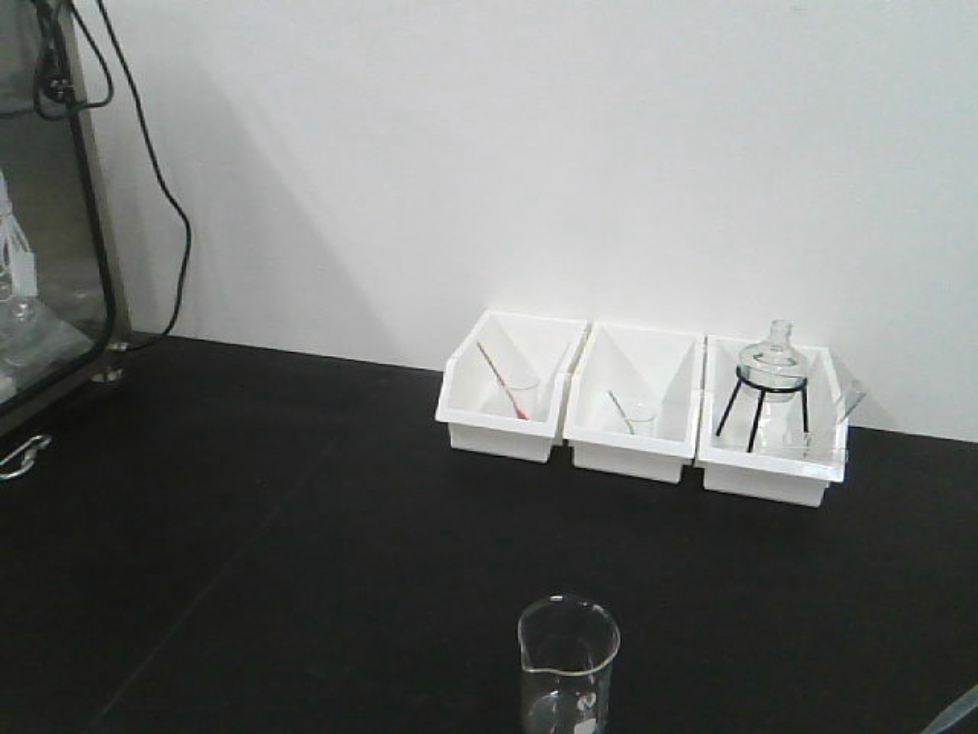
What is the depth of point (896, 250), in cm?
95.0
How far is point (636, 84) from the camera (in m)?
0.97
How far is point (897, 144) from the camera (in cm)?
90.5
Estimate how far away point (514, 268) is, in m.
1.12
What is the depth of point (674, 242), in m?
1.03
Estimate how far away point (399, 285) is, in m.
1.19
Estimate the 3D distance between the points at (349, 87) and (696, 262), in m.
0.56
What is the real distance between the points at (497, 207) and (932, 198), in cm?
55.6
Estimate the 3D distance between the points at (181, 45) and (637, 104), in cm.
69.9
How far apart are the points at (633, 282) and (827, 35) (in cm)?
37.8
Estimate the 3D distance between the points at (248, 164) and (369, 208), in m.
0.22
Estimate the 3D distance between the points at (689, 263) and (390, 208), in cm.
44.9
